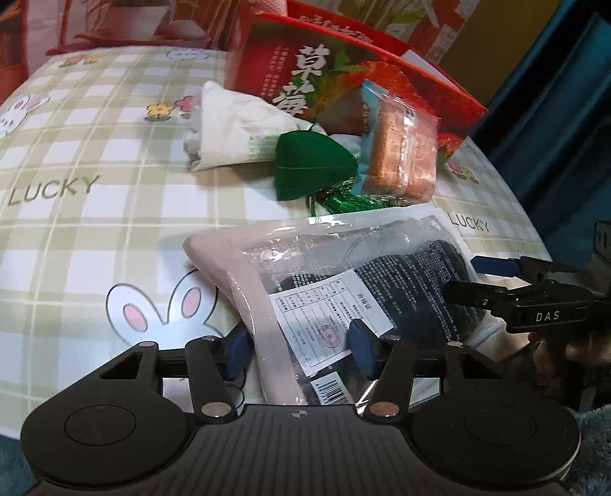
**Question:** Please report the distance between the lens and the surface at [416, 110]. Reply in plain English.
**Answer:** In this image, the depth of the surface at [416, 110] is roughly 10.0 inches.

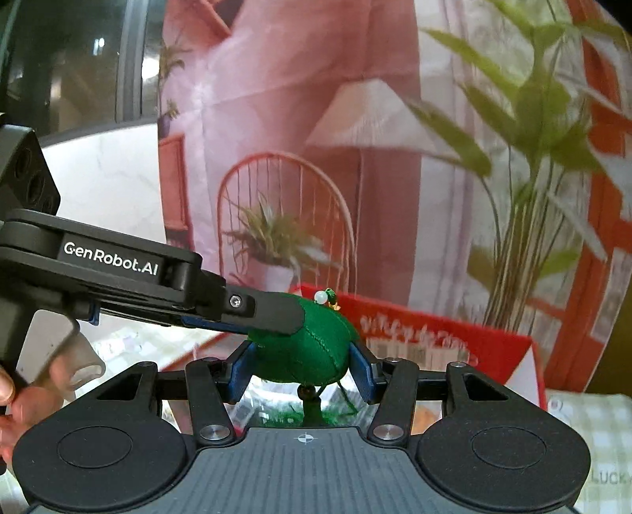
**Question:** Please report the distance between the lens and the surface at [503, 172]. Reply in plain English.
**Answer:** In this image, the depth of the surface at [503, 172] is roughly 13.5 inches.

